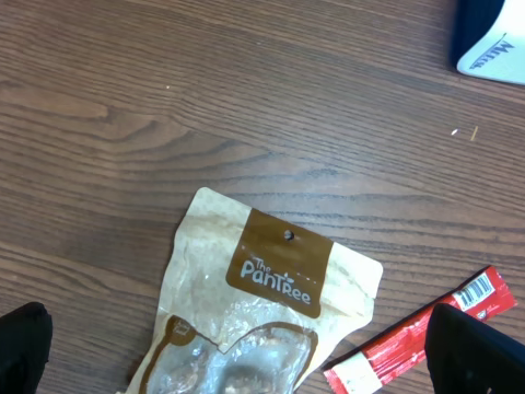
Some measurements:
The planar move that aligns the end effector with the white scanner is 197 mm to the right and 66 mm up.
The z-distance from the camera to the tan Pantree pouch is 245 mm.
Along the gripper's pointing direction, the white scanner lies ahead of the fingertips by 197 mm.
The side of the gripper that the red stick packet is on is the right.
